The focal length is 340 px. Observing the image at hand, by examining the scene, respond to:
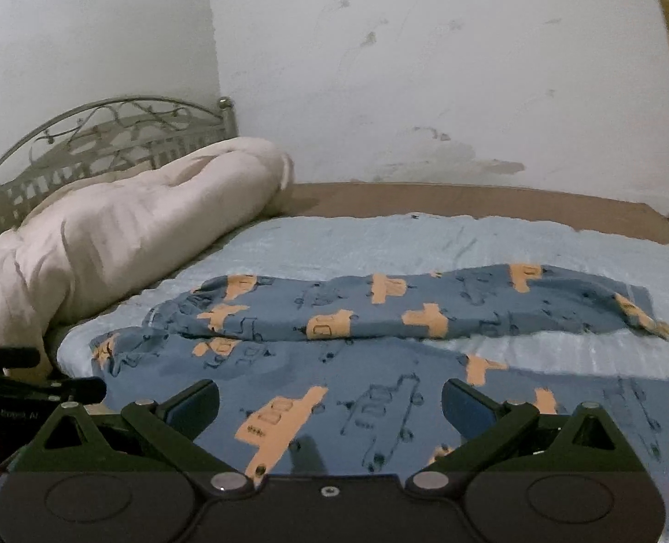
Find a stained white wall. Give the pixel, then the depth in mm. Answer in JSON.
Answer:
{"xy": [419, 96], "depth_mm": 1346}

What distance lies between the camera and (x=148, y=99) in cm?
139.4

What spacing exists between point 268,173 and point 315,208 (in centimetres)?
26.0

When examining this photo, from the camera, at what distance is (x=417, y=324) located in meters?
0.312

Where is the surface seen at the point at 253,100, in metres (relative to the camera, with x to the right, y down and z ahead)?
(-0.453, -0.984, 1.757)

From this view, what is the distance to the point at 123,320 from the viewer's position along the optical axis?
44.3 centimetres

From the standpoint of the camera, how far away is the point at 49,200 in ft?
3.292

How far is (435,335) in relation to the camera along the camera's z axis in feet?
1.012

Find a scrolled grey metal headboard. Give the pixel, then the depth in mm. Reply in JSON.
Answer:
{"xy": [96, 138], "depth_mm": 1209}

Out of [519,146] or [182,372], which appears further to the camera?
[519,146]

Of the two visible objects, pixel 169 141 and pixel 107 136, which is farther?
pixel 169 141

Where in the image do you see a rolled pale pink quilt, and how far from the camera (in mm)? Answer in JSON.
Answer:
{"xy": [119, 221], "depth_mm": 545}

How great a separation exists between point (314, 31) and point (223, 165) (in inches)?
42.60

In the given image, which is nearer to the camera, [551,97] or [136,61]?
[551,97]

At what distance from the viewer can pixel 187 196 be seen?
68.2 cm

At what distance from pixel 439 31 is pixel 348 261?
1269 millimetres

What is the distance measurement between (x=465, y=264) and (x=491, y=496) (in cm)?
46.7

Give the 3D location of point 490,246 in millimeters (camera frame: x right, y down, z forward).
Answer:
(253, -43, 520)

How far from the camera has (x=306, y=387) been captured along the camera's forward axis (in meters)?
0.261

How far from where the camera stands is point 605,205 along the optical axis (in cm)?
95.7
